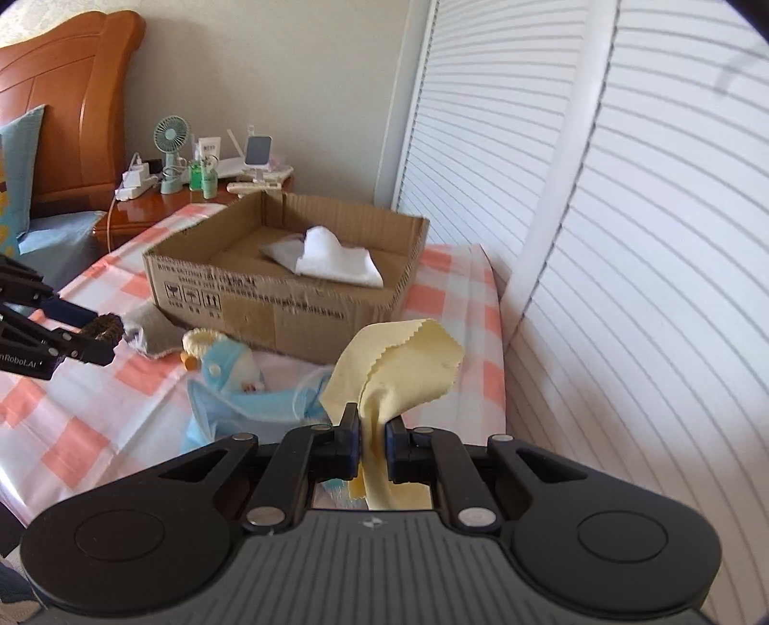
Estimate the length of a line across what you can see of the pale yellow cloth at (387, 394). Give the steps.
Real size ≈ 6.9 cm
Edges: (366, 499), (403, 321)
Size in pixels = √((403 - 366)² + (499 - 321)²) = 182 px
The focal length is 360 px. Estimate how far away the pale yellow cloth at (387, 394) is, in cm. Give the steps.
Depth = focal length × real size / size in pixels = 360 × 6.9 / 182 = 13.6 cm
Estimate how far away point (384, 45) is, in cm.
80.1
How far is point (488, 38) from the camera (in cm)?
48.1
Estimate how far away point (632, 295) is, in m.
0.25
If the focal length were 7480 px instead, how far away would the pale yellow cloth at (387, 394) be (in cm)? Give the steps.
Depth = focal length × real size / size in pixels = 7480 × 6.9 / 182 = 283.6 cm
